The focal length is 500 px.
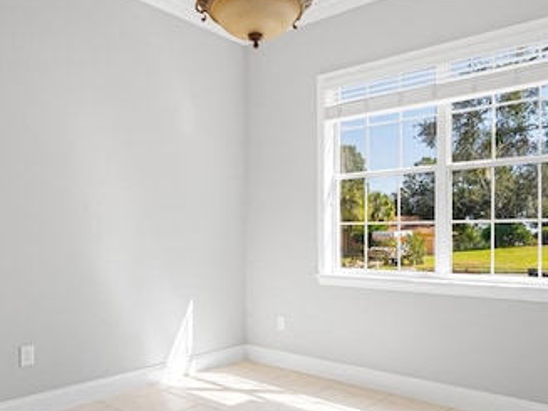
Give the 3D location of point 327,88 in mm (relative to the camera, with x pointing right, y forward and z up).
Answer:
(423, 4084, 921)

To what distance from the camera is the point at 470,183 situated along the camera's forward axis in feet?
11.2

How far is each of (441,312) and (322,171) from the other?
1.42m

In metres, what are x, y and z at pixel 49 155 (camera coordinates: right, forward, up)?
(-1.45, 3.25, 0.32)

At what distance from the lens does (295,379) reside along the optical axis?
12.8 feet

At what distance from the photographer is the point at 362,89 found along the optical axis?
3924 millimetres

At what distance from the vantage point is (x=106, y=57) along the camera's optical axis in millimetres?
3608

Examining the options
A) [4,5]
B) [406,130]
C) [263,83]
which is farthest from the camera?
[263,83]

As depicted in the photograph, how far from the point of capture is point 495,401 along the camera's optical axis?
3.11 meters

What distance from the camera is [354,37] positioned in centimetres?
393

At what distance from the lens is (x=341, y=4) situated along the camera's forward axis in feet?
12.9

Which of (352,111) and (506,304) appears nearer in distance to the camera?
(506,304)

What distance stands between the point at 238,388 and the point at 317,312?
0.87 metres

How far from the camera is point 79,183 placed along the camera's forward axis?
134 inches

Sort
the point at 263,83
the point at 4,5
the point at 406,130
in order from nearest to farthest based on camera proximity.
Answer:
the point at 4,5
the point at 406,130
the point at 263,83

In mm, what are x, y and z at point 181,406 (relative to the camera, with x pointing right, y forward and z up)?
(-623, 3290, -1359)

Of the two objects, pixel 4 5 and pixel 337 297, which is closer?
pixel 4 5

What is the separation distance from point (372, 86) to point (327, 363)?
2.18 meters

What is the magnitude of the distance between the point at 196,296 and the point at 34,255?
140 cm

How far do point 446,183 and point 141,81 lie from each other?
7.68 ft

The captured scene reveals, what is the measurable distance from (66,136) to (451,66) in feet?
8.57

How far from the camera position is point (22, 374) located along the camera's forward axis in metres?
3.05
